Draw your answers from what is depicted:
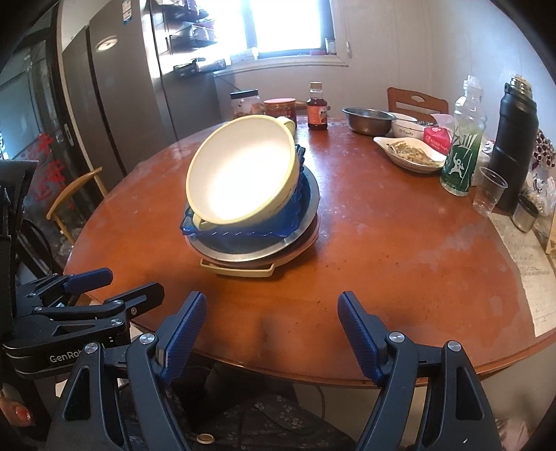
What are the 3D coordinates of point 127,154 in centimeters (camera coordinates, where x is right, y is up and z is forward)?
(-91.0, 51.2, 102.8)

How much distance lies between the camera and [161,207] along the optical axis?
351 millimetres

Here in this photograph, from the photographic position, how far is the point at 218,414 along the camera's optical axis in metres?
0.249

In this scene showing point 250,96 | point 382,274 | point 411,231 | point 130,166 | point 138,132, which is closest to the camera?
point 382,274

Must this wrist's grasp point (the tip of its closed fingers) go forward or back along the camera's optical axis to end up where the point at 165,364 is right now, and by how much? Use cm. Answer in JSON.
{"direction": "back", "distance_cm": 6.6}

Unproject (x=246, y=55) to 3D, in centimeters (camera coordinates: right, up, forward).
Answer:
(-19.2, 124.9, 106.7)

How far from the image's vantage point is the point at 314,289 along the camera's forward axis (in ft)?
0.671

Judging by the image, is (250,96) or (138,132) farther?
(138,132)

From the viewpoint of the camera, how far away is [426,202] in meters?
0.288

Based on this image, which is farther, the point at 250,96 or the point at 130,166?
the point at 130,166

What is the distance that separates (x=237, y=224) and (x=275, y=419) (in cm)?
30.7

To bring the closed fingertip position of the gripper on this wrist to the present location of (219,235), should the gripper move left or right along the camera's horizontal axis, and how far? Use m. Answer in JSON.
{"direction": "left", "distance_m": 0.051}

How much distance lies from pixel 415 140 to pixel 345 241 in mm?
416

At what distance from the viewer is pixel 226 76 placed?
1.187 m

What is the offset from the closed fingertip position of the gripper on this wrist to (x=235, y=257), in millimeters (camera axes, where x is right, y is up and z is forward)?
(-35, 19, 54)

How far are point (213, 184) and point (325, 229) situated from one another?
5.78 inches

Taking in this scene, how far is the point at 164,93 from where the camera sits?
796 millimetres

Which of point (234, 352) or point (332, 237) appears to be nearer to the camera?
point (234, 352)

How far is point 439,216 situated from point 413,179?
115 mm

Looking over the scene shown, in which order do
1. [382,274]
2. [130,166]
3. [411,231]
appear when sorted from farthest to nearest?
[130,166] → [411,231] → [382,274]

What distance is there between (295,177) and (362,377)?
0.174 m

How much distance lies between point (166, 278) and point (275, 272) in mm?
132

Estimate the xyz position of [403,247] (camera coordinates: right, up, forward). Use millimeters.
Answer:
(158, -13, 229)

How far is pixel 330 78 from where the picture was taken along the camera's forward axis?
1094 millimetres

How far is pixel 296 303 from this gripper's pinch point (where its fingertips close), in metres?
0.075

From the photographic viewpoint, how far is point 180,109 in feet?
3.100

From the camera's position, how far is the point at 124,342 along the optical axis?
0.264 feet
